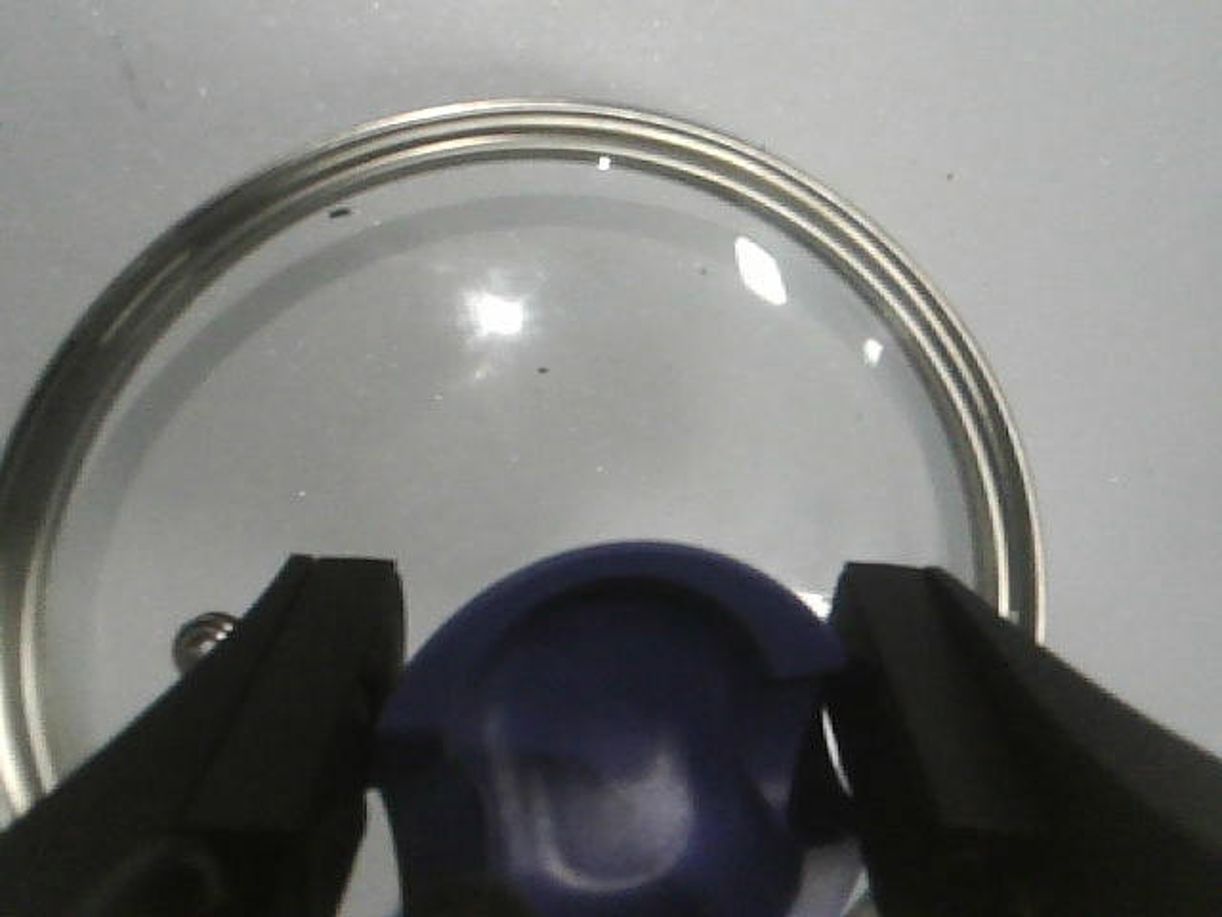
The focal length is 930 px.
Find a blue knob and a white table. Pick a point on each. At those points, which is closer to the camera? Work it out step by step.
Blue knob: at (611, 747), depth ≈ 10.4 cm
White table: at (1068, 153), depth ≈ 18.1 cm
Comparison: 10.4 < 18.1
Closer to the camera: blue knob
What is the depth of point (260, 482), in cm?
16.2
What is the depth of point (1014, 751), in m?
0.085
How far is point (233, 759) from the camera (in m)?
0.079
